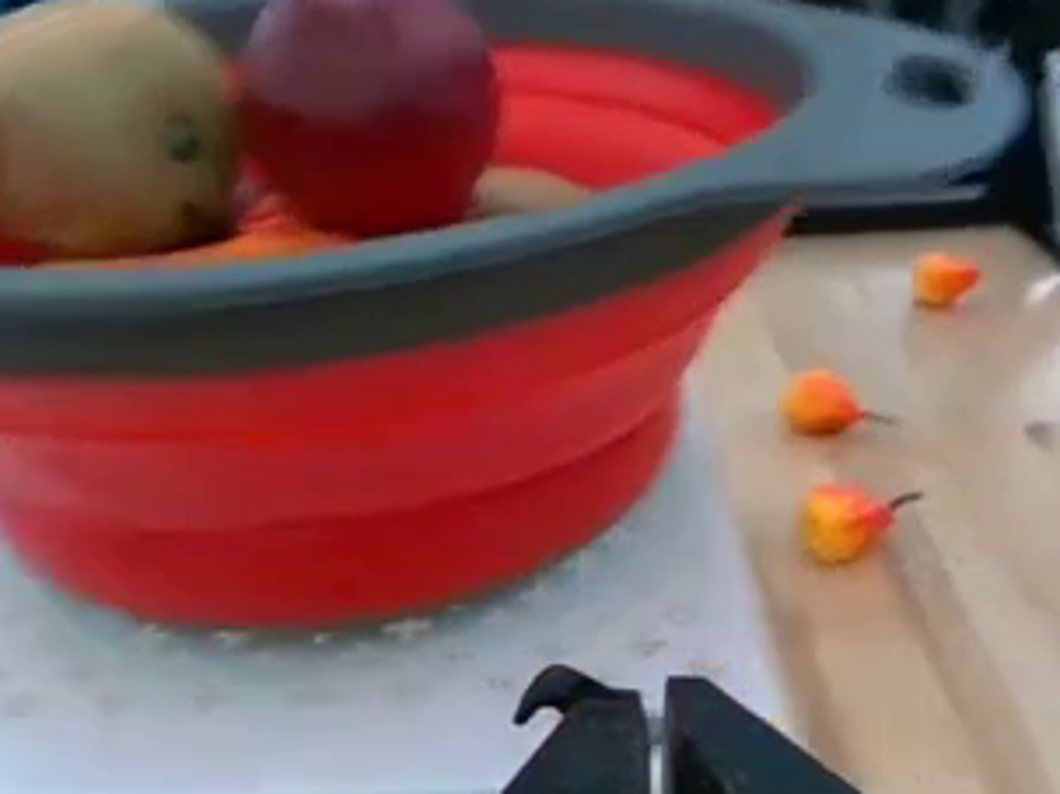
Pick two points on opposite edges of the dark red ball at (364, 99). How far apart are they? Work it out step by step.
Physical size ≈ 4.7 cm
Edge pixels: (239, 99), (498, 99)
Apparent size = 498 - 239 = 259 px
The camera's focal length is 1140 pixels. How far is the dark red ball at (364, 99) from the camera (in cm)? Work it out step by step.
Distance = focal length * physical size / apparent size = 1140 * 4.7 / 259 = 20.7 cm
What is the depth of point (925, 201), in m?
0.73
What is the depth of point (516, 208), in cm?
23.2
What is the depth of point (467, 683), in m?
0.19
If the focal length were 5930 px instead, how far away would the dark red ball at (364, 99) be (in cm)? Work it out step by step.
Distance = focal length * physical size / apparent size = 5930 * 4.7 / 259 = 107.6 cm
